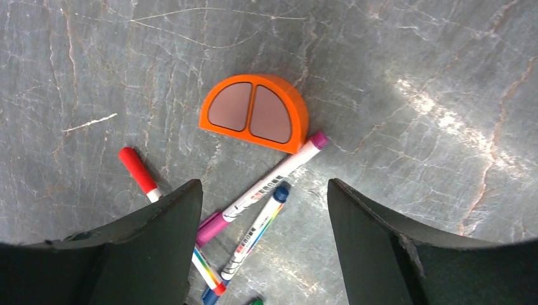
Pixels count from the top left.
### If this photo were flipped upside down, would the blue marker at pixel (254,236) appear above the pink marker at pixel (267,185)?
A: no
B: yes
B

### In the camera image, which way does the gripper travel when it goes straight from the orange half-round block at pixel (254,112) over to the red marker at pixel (139,171): left or right?
A: right
B: left
B

### To remove the red marker at pixel (139,171) from the shot by discarding one half, left or right, which half goes?
A: left
B: right
A

